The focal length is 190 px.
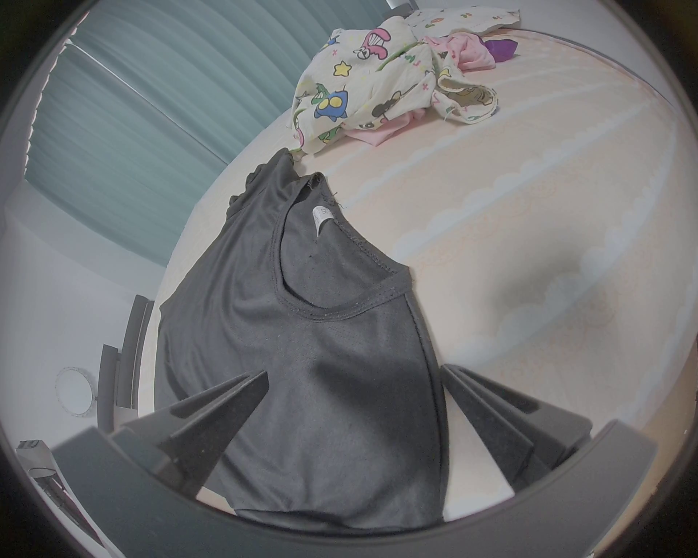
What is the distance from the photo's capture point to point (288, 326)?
0.140m

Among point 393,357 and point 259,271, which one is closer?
point 393,357

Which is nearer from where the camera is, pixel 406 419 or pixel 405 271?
pixel 406 419

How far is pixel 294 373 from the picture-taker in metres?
0.119

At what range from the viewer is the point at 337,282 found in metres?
0.133

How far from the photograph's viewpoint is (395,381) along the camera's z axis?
0.086 meters

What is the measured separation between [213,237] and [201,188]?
5.051ft

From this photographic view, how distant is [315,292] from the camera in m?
0.140

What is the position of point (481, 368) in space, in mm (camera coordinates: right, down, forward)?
(63, 42, 73)

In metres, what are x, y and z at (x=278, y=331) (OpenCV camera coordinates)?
(-0.057, 0.042, 0.144)

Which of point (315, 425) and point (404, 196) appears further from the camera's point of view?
point (404, 196)

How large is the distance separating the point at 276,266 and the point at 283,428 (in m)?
0.137

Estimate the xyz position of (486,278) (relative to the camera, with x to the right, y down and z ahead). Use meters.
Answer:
(0.074, -0.001, 0.088)

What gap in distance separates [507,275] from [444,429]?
0.083 metres

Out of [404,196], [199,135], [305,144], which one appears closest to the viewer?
[404,196]

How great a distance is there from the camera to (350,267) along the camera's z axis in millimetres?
134

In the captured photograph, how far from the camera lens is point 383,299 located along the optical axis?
0.365ft

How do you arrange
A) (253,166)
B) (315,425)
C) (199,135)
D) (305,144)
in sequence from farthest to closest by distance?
(199,135)
(253,166)
(305,144)
(315,425)

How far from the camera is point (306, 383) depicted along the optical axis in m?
0.110

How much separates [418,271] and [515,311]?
58mm

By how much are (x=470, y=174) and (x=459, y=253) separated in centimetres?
7.0

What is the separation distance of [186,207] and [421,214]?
2132mm

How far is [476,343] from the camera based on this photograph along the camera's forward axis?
0.258 ft
